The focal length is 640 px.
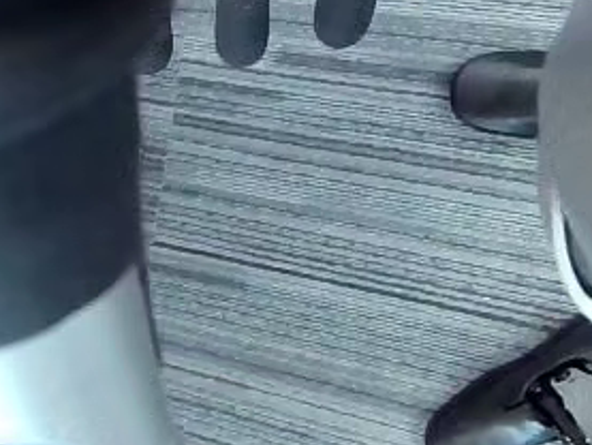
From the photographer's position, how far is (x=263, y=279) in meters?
0.62

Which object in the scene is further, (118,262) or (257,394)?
(257,394)

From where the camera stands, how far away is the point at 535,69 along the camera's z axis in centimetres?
55.9

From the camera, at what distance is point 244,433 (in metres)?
0.64

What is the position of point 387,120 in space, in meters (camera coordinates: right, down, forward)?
(0.077, -0.090, 0.593)

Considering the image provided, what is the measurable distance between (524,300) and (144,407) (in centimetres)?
57.2

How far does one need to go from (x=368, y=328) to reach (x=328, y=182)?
0.14 m

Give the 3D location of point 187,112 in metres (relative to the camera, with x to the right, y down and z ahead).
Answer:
(-0.103, -0.106, 0.608)

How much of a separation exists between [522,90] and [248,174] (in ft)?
0.77

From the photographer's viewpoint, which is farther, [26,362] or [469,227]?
[469,227]

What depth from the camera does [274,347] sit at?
629 millimetres

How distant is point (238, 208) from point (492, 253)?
22.2 cm

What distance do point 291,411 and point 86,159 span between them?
0.61m

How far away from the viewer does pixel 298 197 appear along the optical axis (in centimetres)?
60.9

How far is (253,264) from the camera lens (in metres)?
0.62

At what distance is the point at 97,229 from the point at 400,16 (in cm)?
56.1

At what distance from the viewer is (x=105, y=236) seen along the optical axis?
60 millimetres

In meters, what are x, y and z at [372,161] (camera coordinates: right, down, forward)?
(0.065, -0.055, 0.599)

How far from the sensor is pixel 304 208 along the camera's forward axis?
61.0 cm

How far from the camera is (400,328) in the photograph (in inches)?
24.25

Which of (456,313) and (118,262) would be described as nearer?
(118,262)
